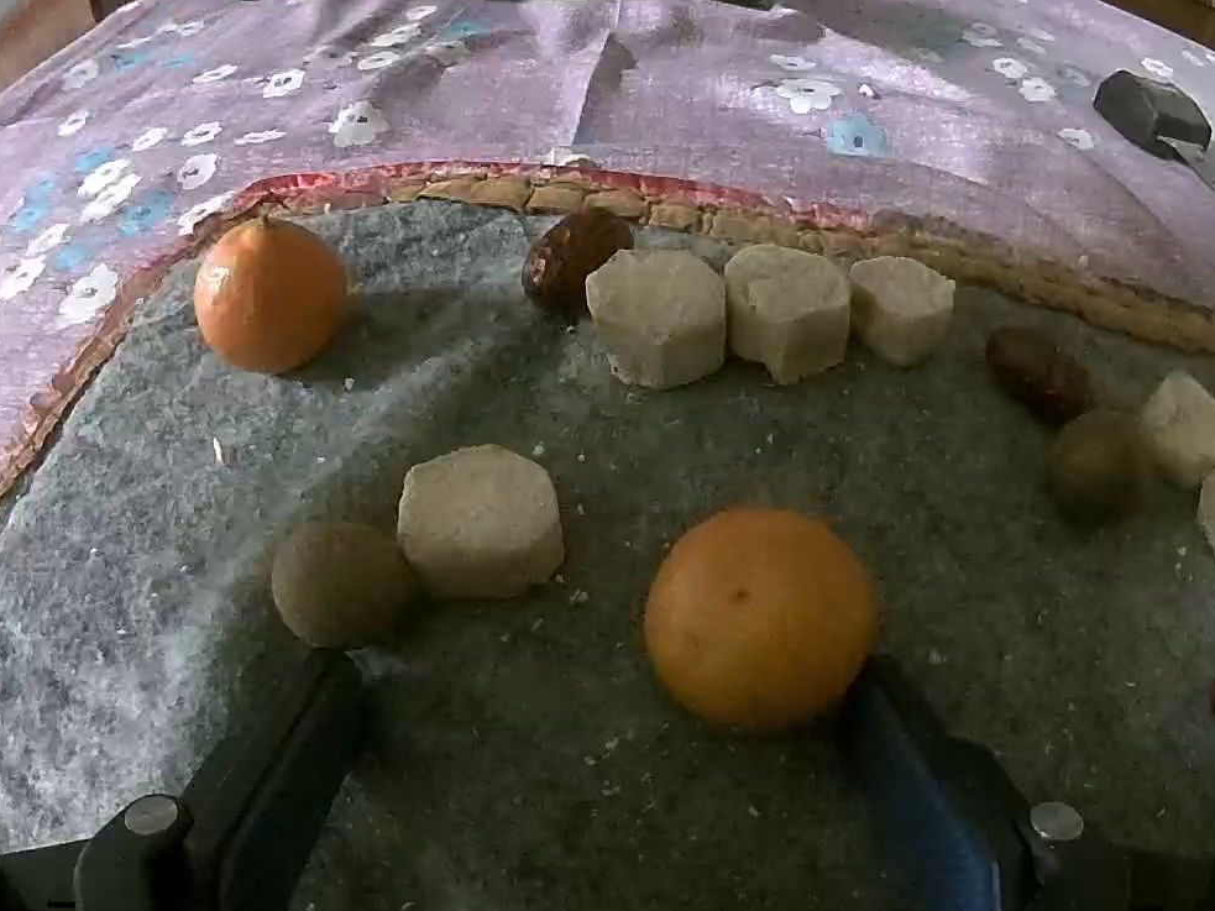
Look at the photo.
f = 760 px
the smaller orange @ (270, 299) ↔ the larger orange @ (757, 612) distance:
11.3 centimeters
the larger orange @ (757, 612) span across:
3.3 centimeters
